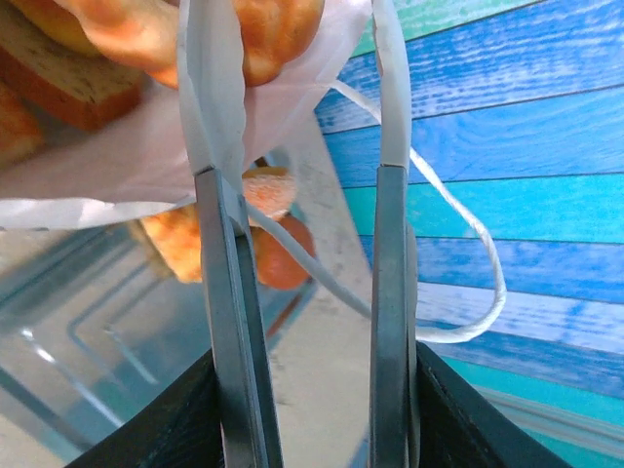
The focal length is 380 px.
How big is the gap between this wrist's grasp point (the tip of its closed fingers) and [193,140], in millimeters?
65

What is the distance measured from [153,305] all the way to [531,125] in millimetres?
455

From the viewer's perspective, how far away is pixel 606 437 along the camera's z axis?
0.61 metres

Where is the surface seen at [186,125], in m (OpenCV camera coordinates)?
(-0.033, -0.028, 0.100)

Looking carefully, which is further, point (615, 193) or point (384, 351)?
point (615, 193)

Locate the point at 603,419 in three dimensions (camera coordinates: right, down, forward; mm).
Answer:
(473, 306, 616)

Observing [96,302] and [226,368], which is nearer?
[226,368]

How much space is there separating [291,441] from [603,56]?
0.59 m

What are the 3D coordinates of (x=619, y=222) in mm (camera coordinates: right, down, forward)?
(357, -10, 438)

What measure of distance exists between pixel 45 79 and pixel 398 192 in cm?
25.4

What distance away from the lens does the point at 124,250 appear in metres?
0.35

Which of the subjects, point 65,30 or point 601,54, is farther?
point 601,54

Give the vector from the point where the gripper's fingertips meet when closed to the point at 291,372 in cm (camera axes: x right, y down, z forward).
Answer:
(-3.1, 16.6, 44.2)

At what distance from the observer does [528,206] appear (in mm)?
487

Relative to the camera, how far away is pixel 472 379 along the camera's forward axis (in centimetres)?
73.5

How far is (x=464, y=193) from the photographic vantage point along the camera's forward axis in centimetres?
52.4

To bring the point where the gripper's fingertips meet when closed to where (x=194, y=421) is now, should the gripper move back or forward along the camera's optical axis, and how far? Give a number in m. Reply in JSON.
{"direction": "back", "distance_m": 0.027}

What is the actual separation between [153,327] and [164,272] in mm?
55

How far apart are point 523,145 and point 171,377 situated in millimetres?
474

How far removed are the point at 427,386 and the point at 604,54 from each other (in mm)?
435

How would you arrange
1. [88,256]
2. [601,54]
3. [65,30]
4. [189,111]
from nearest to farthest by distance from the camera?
[189,111] < [65,30] < [88,256] < [601,54]

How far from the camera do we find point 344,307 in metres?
0.63

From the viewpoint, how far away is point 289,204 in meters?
0.45

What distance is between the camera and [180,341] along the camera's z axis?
1.318ft

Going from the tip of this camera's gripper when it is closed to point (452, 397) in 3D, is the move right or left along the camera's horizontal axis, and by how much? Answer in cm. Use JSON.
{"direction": "right", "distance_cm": 2.3}

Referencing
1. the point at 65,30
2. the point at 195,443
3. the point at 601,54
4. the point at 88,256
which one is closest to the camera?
the point at 195,443

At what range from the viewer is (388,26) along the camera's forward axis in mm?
114
